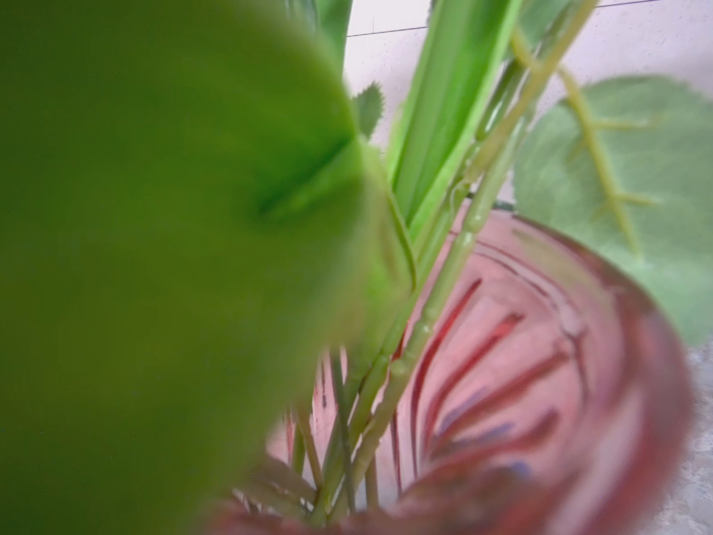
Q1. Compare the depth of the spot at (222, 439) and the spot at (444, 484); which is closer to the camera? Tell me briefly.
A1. The spot at (222, 439) is nearer.

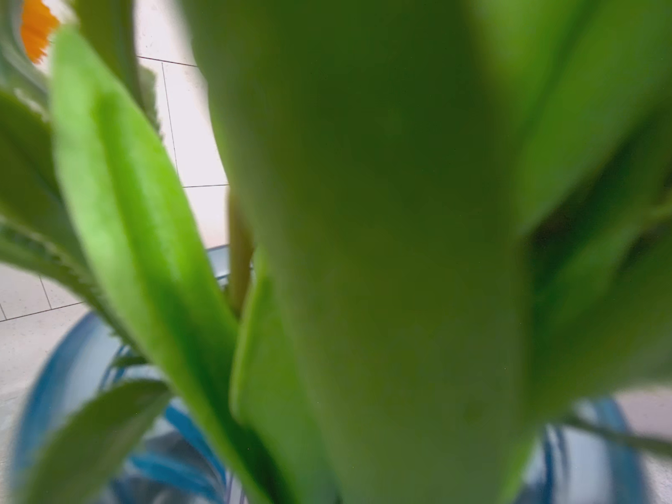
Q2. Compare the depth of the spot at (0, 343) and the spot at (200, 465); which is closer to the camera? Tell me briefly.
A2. The spot at (200, 465) is nearer.

